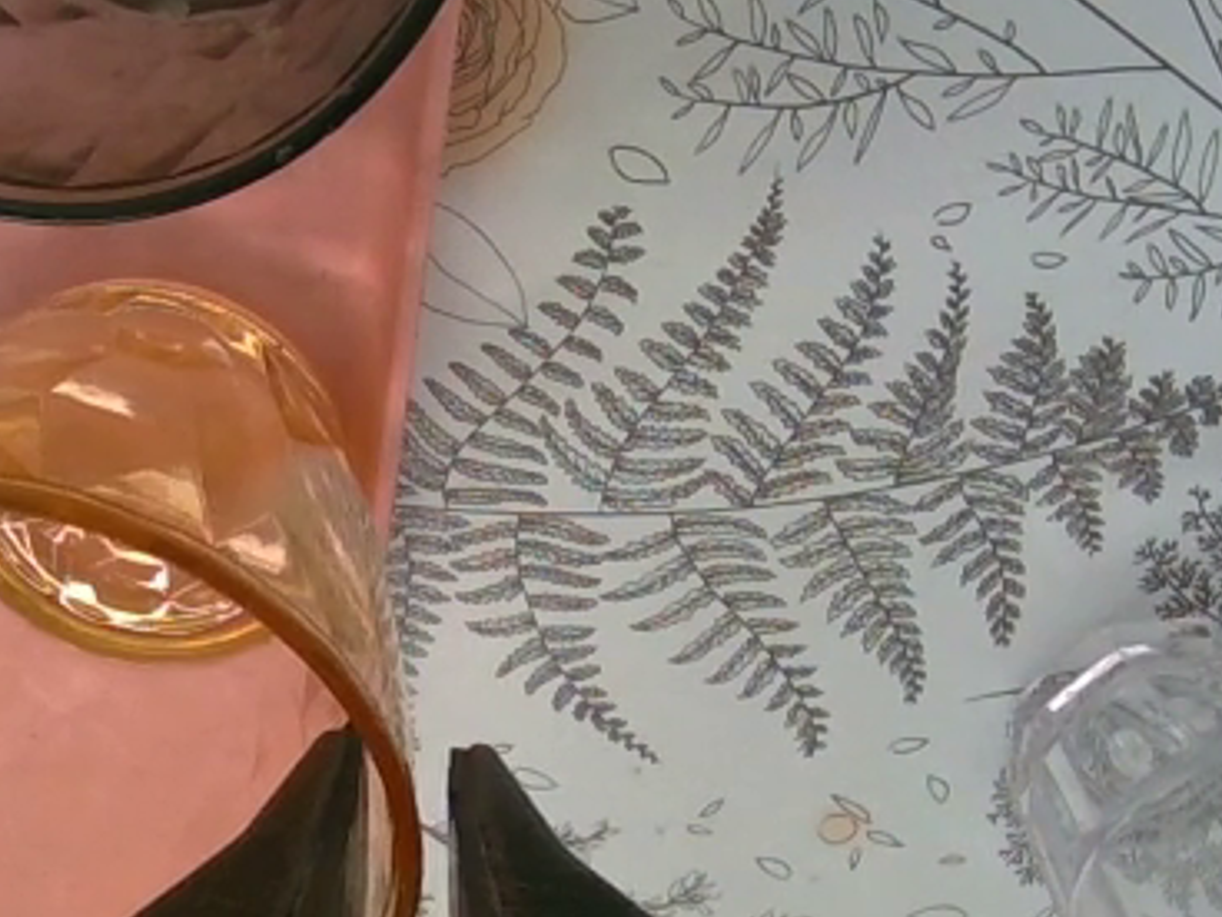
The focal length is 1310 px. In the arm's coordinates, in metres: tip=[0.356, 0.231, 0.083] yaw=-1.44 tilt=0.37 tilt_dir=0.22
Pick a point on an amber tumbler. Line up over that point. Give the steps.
Amber tumbler: at (131, 606)
Going straight down, the gripper lands at: (427, 508)
Offset right in the picture ≈ -0.047 m
Offset up in the picture ≈ -0.014 m
Picture right, in the arm's axes = (cos(yaw), sin(yaw)) = (cos(-1.44), sin(-1.44)) = (0.130, -0.991)
Picture up, in the arm's axes = (-sin(yaw), cos(yaw)) = (0.991, 0.130)
Move = offset right × picture right + offset up × picture up = -0.047 × (0.130, -0.991) + (-0.014) × (0.991, 0.130) = (-0.020, 0.045) m
New position = tip + move = (0.356, 0.231) + (-0.020, 0.045) = (0.336, 0.276) m
Length of the move = √((-0.020)² + 0.045²) = 0.049 m
Lined up to begin with (within 0.02 m)? 0.049 ≥ 0.02, so no
